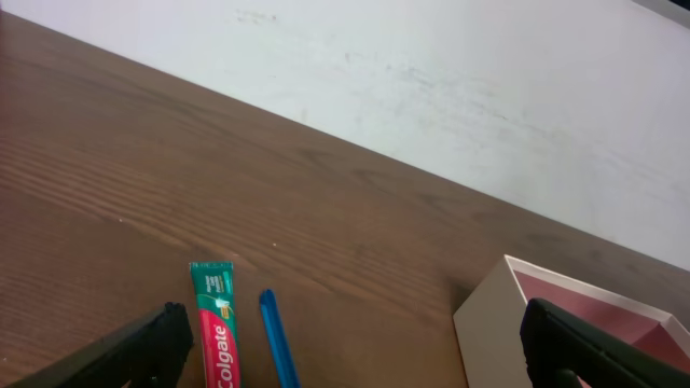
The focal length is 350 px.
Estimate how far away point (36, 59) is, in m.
0.462
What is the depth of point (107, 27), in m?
0.548
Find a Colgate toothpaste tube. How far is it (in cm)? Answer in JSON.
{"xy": [211, 274], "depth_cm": 28.3}
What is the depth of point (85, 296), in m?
0.242
